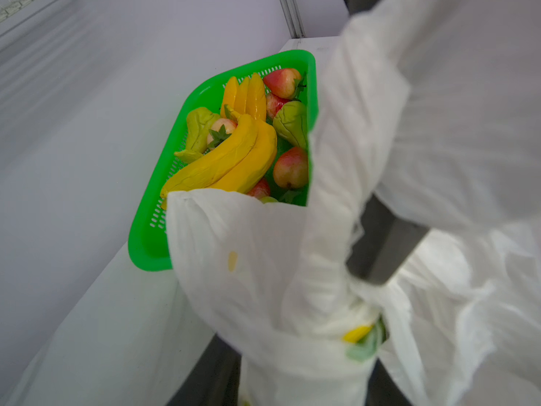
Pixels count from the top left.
Input: Which way across the photo must the green basket at pixel (149, 254) be dragged so that it reaches the red apple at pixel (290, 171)? Answer right or left.
Output: right
Input: Looking from the green basket at pixel (149, 254) in the image, is the red apple up or down?
Output: up
